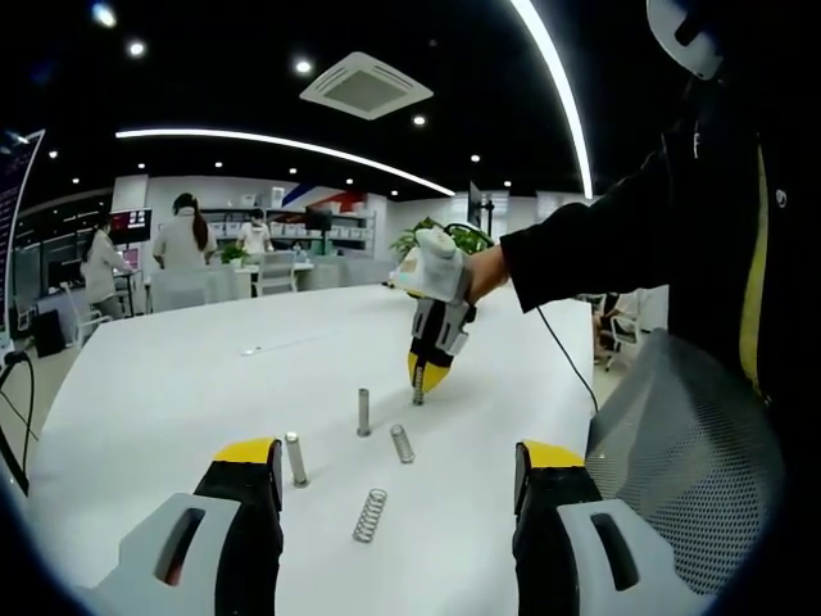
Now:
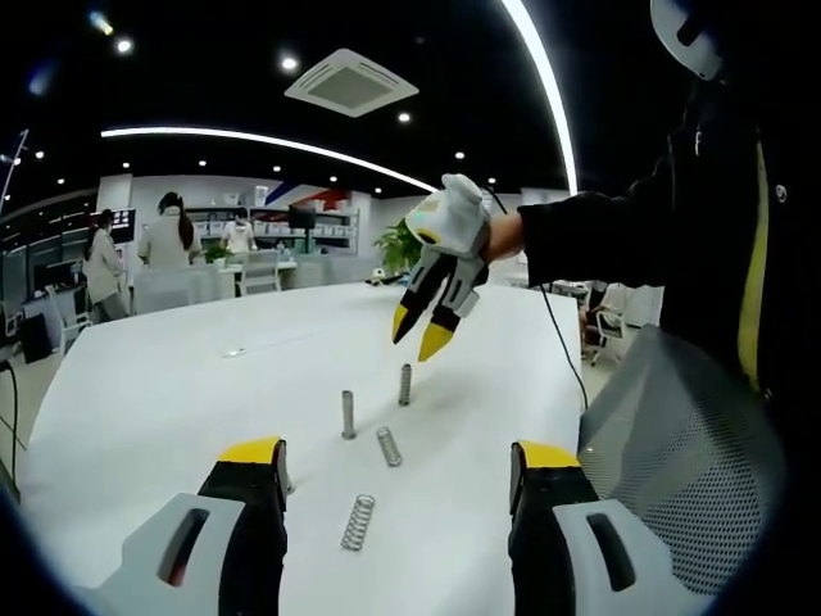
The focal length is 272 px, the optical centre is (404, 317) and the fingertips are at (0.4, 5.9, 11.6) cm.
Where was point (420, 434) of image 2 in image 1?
[432, 432]
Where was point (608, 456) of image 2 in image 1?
[615, 458]
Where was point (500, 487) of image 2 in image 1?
[507, 487]
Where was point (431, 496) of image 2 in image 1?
[441, 492]
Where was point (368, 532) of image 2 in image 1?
[379, 525]
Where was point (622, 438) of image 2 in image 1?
[629, 441]
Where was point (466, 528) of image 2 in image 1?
[473, 525]
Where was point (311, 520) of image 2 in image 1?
[323, 512]
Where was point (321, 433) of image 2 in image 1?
[336, 429]
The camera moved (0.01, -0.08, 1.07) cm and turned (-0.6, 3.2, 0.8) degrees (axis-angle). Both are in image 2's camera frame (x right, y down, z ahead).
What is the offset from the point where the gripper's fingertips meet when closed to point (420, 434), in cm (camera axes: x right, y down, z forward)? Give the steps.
Same point in image 1: (432, 432)
Lens distortion: small
With the camera's turn undone = (432, 432) rotated by (0.6, -3.2, -0.8) degrees = (418, 428)
Parallax in y = 428 - 434 = -6 px, too small to triangulate
Estimated depth ≈ 29.7 cm
Right of the camera ≈ 1.8 cm
Down from the camera ≈ 13.7 cm
From the fingertips = (right, down, depth) - fingertips = (1.8, 13.7, 29.7) - (0.4, 5.9, 11.6) = (1.4, 7.8, 18.1) cm
If I closed now, would that point be between the fingertips? no
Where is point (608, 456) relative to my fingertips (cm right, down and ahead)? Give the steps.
Same point in image 1: (615, 458)
Lens distortion: too large to triangulate
Estimated depth ≈ 20.9 cm
Right of the camera ≈ 22.8 cm
Down from the camera ≈ 15.5 cm
From the fingertips = (right, down, depth) - fingertips = (22.8, 15.5, 20.9) - (0.4, 5.9, 11.6) = (22.4, 9.6, 9.3) cm
If I closed now, would that point be between the fingertips? no
